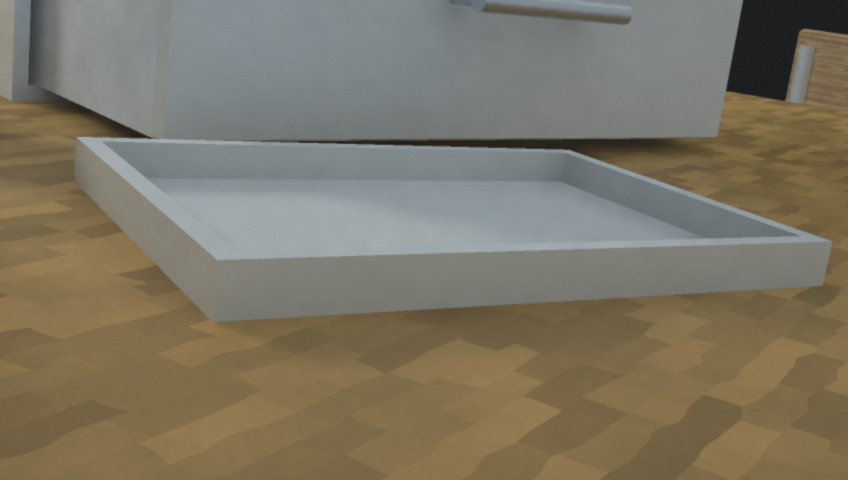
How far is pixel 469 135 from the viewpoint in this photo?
0.586 meters

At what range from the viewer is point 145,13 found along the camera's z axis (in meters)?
0.487

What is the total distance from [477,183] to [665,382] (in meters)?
0.228

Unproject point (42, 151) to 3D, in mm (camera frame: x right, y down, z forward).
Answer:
(-164, -38, 474)

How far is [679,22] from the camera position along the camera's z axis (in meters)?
0.666

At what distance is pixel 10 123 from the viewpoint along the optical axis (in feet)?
1.726

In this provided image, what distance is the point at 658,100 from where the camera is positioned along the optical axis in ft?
2.210

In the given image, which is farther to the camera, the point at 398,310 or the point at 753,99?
the point at 753,99

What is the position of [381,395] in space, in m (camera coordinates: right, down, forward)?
(-0.010, 0.037, 0.260)

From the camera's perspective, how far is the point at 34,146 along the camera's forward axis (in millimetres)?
482

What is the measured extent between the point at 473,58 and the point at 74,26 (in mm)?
201

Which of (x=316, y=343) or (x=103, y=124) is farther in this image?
(x=103, y=124)

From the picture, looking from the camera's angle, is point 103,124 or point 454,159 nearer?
point 454,159

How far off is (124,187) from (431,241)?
0.351ft

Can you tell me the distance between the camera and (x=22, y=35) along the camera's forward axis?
580 mm

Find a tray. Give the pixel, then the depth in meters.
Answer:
[423, 213], 0.435 meters

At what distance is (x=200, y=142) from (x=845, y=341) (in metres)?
0.253

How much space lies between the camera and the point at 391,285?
31.9cm
